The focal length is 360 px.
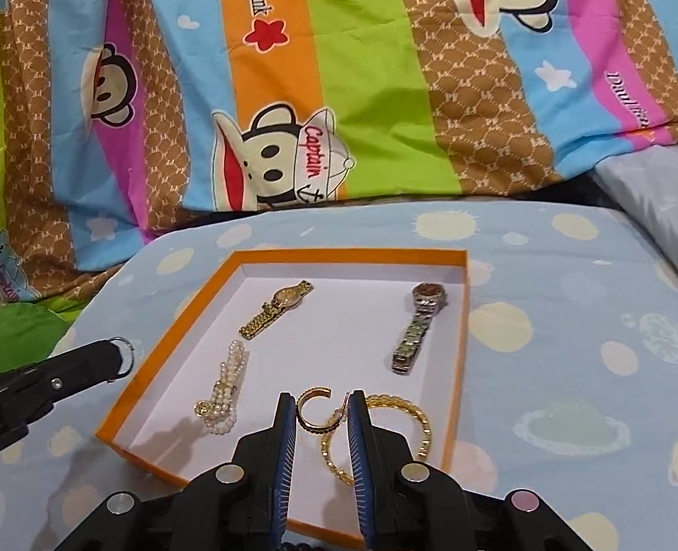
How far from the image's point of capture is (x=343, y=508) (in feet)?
0.500

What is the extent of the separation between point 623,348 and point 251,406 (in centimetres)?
25.6

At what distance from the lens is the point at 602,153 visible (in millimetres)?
347

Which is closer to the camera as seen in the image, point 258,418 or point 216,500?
point 216,500

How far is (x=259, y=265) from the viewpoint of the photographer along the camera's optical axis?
0.325m

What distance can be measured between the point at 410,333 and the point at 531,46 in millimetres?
500

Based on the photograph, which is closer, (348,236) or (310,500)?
(310,500)

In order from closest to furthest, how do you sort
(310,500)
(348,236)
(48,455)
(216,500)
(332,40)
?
(216,500)
(310,500)
(48,455)
(348,236)
(332,40)

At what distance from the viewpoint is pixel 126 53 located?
0.523 meters

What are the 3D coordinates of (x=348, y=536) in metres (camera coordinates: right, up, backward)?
(0.005, -0.104, -0.117)

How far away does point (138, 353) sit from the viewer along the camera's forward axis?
0.284 meters

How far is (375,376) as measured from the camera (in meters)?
0.217

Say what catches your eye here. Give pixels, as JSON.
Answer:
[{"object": "gold hoop earring", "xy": [311, 410]}, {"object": "pearl bracelet", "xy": [226, 391]}, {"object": "silver hoop", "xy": [122, 355]}]

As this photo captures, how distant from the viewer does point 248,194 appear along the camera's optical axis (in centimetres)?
51.5

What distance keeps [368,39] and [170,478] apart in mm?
561

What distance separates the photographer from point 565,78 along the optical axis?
0.398 meters

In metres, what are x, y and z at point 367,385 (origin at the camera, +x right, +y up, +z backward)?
(0.018, -0.067, -0.212)

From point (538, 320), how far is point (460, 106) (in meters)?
0.337
